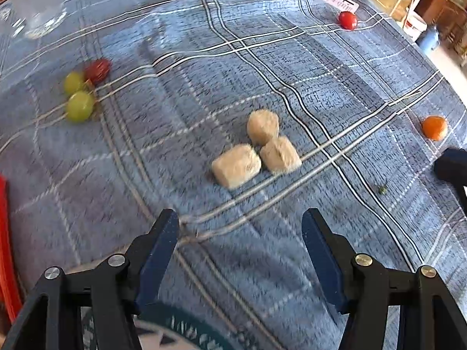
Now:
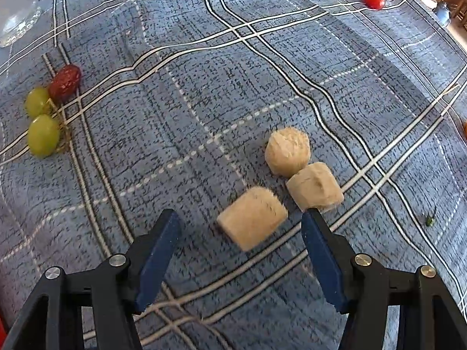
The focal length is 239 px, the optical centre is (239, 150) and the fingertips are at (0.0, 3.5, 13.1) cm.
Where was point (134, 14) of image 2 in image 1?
[154, 25]
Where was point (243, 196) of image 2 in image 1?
[230, 150]
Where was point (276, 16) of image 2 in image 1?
[263, 34]
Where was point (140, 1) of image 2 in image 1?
[159, 16]
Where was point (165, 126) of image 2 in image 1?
[177, 107]
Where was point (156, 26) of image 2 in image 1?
[170, 36]
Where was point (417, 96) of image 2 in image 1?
[373, 97]
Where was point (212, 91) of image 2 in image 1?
[211, 85]
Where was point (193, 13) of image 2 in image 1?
[199, 28]
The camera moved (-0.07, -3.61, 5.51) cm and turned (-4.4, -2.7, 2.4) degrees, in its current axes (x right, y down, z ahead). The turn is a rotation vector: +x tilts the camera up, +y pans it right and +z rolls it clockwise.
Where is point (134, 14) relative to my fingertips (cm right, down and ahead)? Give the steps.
Match in image 1: (154, 25)
Lens distortion: too large to triangulate
Depth ≈ 16.1 cm
Right of the camera ≈ -8.8 cm
Down from the camera ≈ -11.4 cm
From the fingertips = (right, down, depth) - fingertips = (-8.8, -11.4, 16.1) - (0.0, 3.5, 13.1) = (-8.8, -14.9, 3.0) cm
Is that point where the fingertips would close? no
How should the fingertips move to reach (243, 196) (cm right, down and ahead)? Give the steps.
Match in image 1: (230, 150)
Lens distortion: small
With the camera's turn undone = (230, 150) rotated by (4.4, 2.7, -2.4) degrees = (241, 132)
Shift in y = 132 - 196 = -64 px
Pixels from centre = 132 - 150 = -18 px
Depth = (focal length × move down - pixels from centre × move ahead) / shift = (239 × (-3.61) - (-18) × 5.51) / (-64) = (-862.79 - (-99.18)) / (-64) = -763.61 / (-64) = 11.9 cm
Right of the camera = (x - centre x) × depth / focal length = (243 - 239) × 11.9 / 239 = 0.2 cm
Down from the camera = (y - centre y) × depth / focal length = (196 - 150) × 11.9 / 239 = 2.3 cm
From the fingertips = (right, down, depth) - fingertips = (0.2, 2.3, 11.9) - (0.0, 3.5, 13.1) = (0.2, -1.2, -1.2) cm
Is that point where the fingertips would close? maybe
